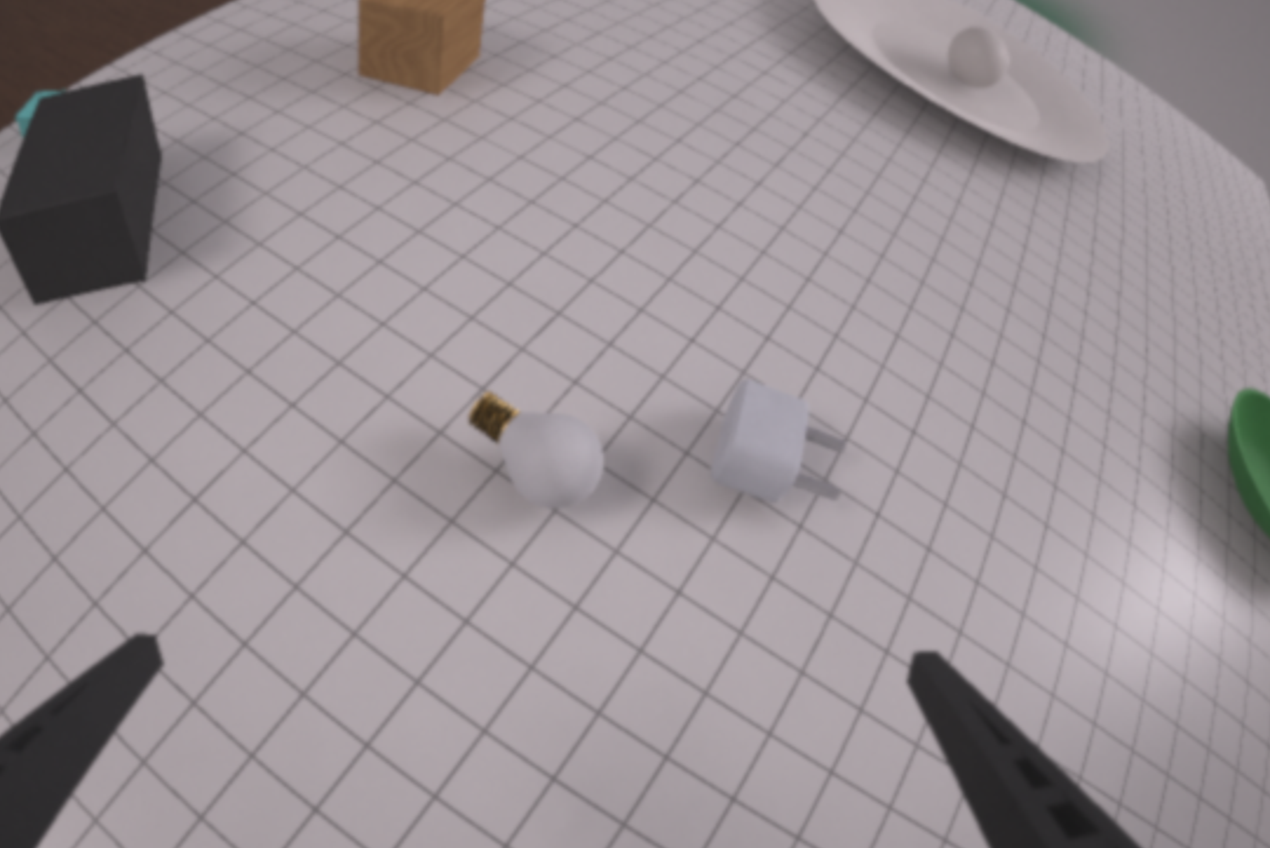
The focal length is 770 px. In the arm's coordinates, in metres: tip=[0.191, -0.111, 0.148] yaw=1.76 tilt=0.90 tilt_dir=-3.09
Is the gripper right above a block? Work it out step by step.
Block: pixel (421, 29)
Going straight down, the gripper lands at: (488, 775)
Offset right in the picture ≈ -0.057 m
Offset up in the picture ≈ 0.287 m
Picture right, in the arm's axes = (cos(yaw), sin(yaw)) = (cos(1.76), sin(1.76)) = (-0.188, 0.982)
Picture up, in the arm's axes = (-sin(yaw), cos(yaw)) = (-0.982, -0.188)
Move = offset right × picture right + offset up × picture up = -0.057 × (-0.188, 0.982) + 0.287 × (-0.982, -0.188) = (-0.271, -0.110) m
Goal = tip + move = (0.191, -0.111) + (-0.271, -0.110) = (-0.080, -0.221) m
Distance to move = √((-0.271)² + (-0.110)²) = 0.292 m
Lined up (within 0.02 m)? 0.292 ≥ 0.02, so no
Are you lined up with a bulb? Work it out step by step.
Bulb: pixel (541, 452)
Going straight down, the gripper lands at: (488, 775)
Offset right in the picture ≈ 0.008 m
Offset up in the picture ≈ 0.081 m
Picture right, in the arm's axes = (cos(yaw), sin(yaw)) = (cos(1.76), sin(1.76)) = (-0.188, 0.982)
Picture up, in the arm's axes = (-sin(yaw), cos(yaw)) = (-0.982, -0.188)
Move = offset right × picture right + offset up × picture up = 0.008 × (-0.188, 0.982) + 0.081 × (-0.982, -0.188) = (-0.081, -0.007) m
Goal = tip + move = (0.191, -0.111) + (-0.081, -0.007) = (0.110, -0.118) m
Distance to move = √((-0.081)² + (-0.007)²) = 0.081 m
Lined up (within 0.02 m)? 0.081 ≥ 0.02, so no
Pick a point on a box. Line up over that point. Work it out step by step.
Box: pixel (83, 191)
Going straight down, the gripper lands at: (488, 775)
Offset right in the picture ≈ -0.150 m
Offset up in the picture ≈ 0.152 m
Picture right, in the arm's axes = (cos(yaw), sin(yaw)) = (cos(1.76), sin(1.76)) = (-0.188, 0.982)
Picture up, in the arm's axes = (-sin(yaw), cos(yaw)) = (-0.982, -0.188)
Move = offset right × picture right + offset up × picture up = -0.150 × (-0.188, 0.982) + 0.152 × (-0.982, -0.188) = (-0.121, -0.176) m
Goal = tip + move = (0.191, -0.111) + (-0.121, -0.176) = (0.070, -0.287) m
Distance to move = √((-0.121)² + (-0.176)²) = 0.214 m
Lined up to begin with (within 0.02 m)? 0.214 ≥ 0.02, so no
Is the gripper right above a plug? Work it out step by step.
Plug: pixel (768, 445)
Going straight down, the gripper lands at: (488, 775)
Offset right in the picture ≈ 0.075 m
Offset up in the picture ≈ 0.094 m
Picture right, in the arm's axes = (cos(yaw), sin(yaw)) = (cos(1.76), sin(1.76)) = (-0.188, 0.982)
Picture up, in the arm's axes = (-sin(yaw), cos(yaw)) = (-0.982, -0.188)
Move = offset right × picture right + offset up × picture up = 0.075 × (-0.188, 0.982) + 0.094 × (-0.982, -0.188) = (-0.106, 0.056) m
Goal = tip + move = (0.191, -0.111) + (-0.106, 0.056) = (0.085, -0.055) m
Distance to move = √((-0.106)² + 0.056²) = 0.120 m
Lined up (within 0.02 m)? 0.120 ≥ 0.02, so no
